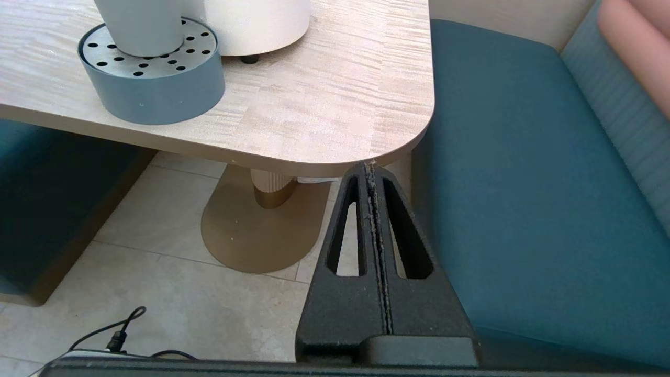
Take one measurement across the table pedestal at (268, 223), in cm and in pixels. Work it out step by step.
Physical size ≈ 39.9 cm
Endpoints: (203, 212), (319, 232)
Size in pixels = √((319 - 203)² + (232 - 212)²) = 118 px
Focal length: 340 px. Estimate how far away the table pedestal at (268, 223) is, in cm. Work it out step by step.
Distance = focal length · physical size / size in pixels = 340 · 39.9 / 118 = 115.0 cm
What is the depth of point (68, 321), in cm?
89.1
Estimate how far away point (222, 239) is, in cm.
109.3
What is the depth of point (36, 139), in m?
0.725
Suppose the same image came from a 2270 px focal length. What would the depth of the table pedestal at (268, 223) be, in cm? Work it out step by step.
Distance = focal length · physical size / size in pixels = 2270 · 39.9 / 118 = 767.6 cm
